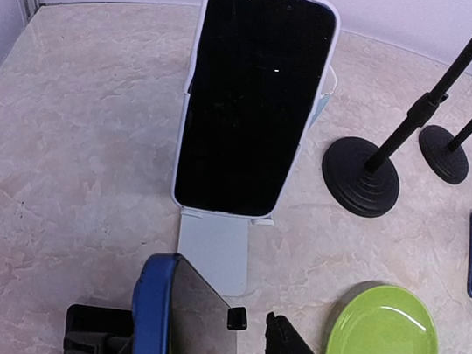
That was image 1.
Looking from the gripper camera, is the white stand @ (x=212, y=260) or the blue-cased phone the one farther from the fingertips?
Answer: the white stand
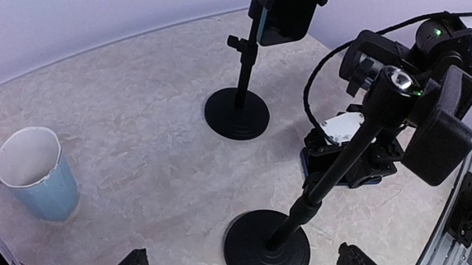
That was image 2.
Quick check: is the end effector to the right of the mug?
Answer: yes
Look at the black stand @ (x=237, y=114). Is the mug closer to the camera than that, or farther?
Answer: closer
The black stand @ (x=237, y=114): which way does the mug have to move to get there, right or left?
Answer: right
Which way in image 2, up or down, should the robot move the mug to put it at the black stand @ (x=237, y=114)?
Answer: up
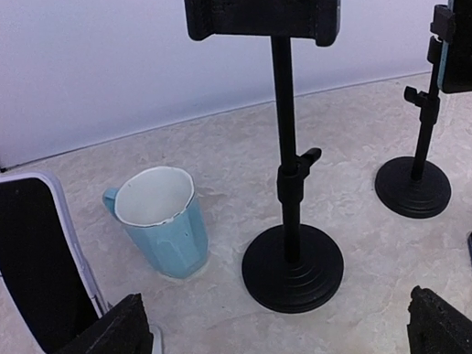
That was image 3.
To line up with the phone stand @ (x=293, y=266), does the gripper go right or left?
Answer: right
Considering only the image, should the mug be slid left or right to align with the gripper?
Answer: right
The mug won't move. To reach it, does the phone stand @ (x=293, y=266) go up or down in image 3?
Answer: up
